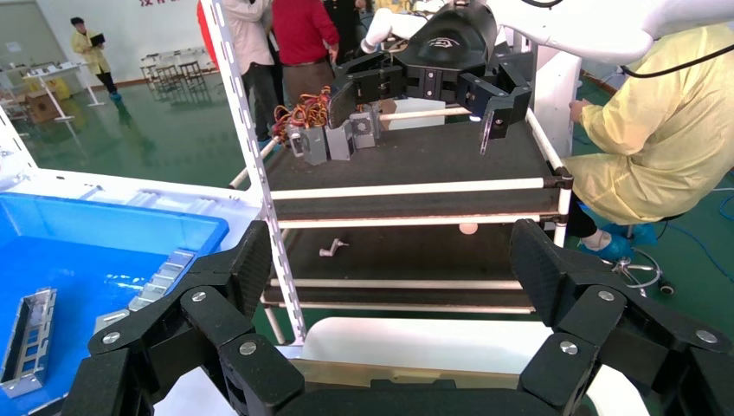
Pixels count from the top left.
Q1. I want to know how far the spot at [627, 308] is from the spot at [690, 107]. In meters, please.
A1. 1.240

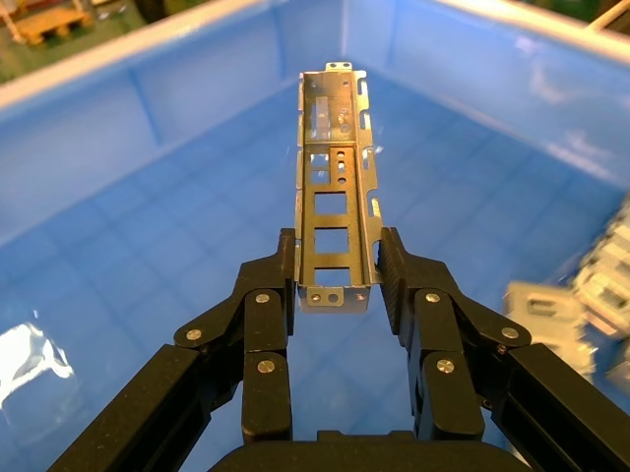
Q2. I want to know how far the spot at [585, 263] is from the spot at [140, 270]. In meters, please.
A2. 0.270

